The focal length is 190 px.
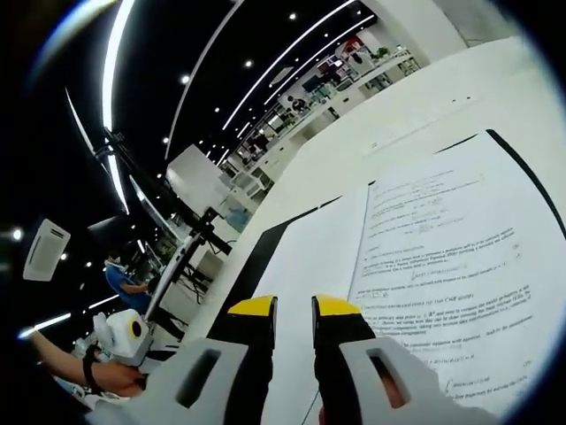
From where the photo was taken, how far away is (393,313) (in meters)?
0.101

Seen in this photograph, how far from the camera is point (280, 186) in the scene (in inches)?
26.67

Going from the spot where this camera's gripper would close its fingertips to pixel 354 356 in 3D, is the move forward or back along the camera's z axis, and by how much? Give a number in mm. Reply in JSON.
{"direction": "back", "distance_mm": 73}

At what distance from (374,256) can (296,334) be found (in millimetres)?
103

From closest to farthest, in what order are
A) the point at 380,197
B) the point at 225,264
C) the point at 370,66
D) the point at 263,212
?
the point at 380,197, the point at 225,264, the point at 263,212, the point at 370,66

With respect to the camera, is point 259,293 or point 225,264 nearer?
point 259,293

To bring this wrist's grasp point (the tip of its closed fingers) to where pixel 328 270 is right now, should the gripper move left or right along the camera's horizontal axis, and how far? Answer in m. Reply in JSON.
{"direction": "right", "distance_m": 0.037}

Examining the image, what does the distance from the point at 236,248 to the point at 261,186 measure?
2731 millimetres

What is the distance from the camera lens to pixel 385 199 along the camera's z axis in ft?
0.625

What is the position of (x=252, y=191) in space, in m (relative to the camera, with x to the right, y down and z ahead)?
(-0.678, -0.459, 3.350)

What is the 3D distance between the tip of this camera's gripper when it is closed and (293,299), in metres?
0.079

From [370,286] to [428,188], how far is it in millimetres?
112

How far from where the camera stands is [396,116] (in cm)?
33.7

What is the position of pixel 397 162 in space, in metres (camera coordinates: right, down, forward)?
(0.157, -0.079, 0.233)

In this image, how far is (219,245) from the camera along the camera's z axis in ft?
2.063

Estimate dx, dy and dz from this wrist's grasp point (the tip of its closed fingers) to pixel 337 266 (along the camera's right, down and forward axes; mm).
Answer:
(45, -11, 57)

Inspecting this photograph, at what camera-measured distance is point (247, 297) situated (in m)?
0.289

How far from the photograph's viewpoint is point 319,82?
14.106 feet

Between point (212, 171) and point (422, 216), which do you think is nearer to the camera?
point (422, 216)

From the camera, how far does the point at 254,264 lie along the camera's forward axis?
36.4 cm

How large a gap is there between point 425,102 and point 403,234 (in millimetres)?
358

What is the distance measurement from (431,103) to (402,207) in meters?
0.309

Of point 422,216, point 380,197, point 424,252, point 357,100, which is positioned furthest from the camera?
point 357,100

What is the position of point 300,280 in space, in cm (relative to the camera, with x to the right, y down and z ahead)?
(1.3, 7.6, 21.5)

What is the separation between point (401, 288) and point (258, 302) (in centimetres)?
9.9

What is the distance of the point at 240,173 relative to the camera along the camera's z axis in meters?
3.175

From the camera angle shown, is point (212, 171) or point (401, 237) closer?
point (401, 237)
